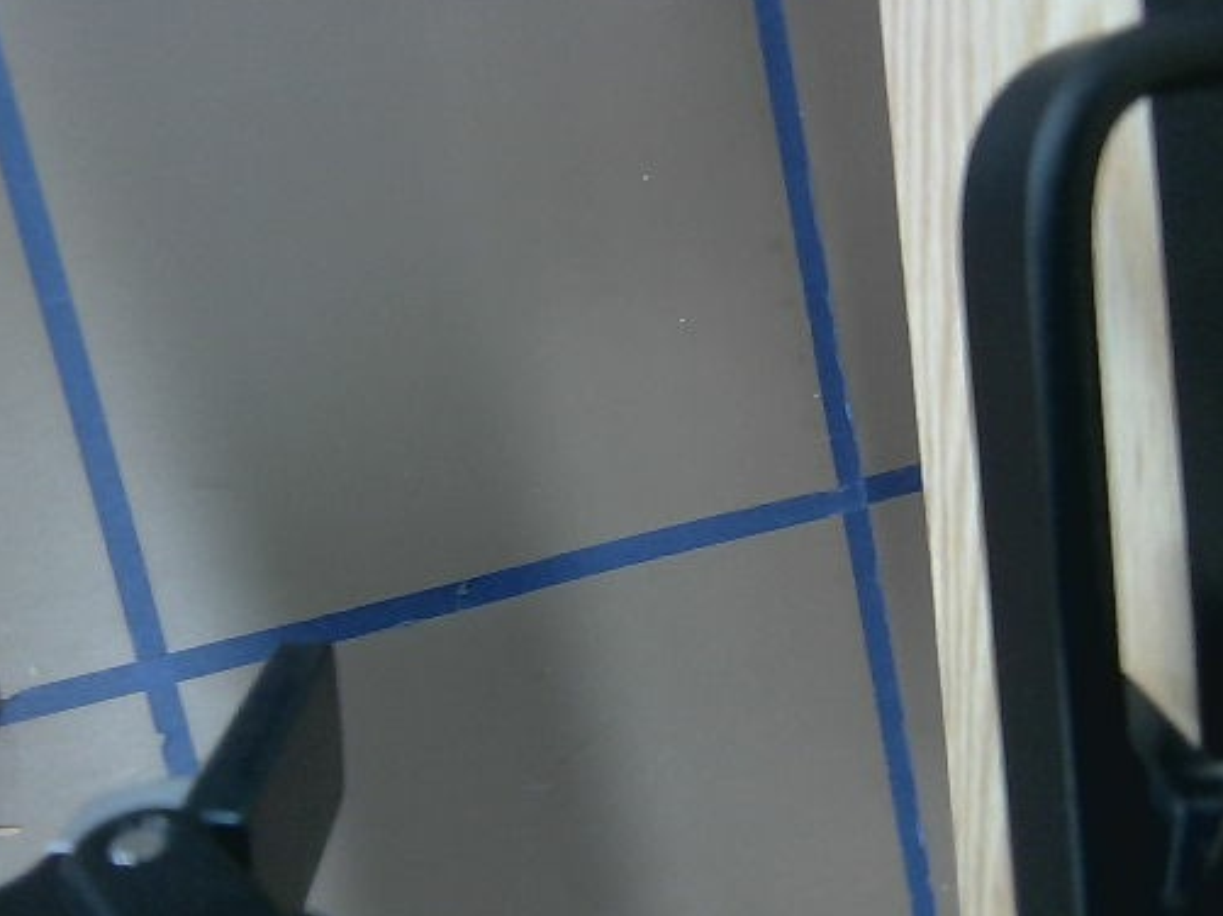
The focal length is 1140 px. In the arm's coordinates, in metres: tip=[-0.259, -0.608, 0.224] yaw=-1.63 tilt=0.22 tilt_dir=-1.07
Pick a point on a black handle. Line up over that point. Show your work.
Black handle: at (1043, 542)
Going straight down, the gripper lands at: (526, 450)
Offset right in the picture: about 0.023 m
Offset up in the picture: about 0.027 m (as if seen from straight overhead; perspective puts the point's pixel below the landing spot)
Picture right, in the arm's axes = (cos(yaw), sin(yaw)) = (cos(-1.63), sin(-1.63)) = (-0.059, -0.998)
Picture up, in the arm's axes = (-sin(yaw), cos(yaw)) = (0.998, -0.059)
Move = offset right * picture right + offset up * picture up = 0.023 * (-0.059, -0.998) + 0.027 * (0.998, -0.059) = (0.026, -0.025) m
New position = tip + move = (-0.259, -0.608) + (0.026, -0.025) = (-0.233, -0.633) m
Distance to move = sqrt(0.026^2 + (-0.025)^2) = 0.036 m
Lined up before the move (within 0.02 m)? 0.036 >= 0.02, so no
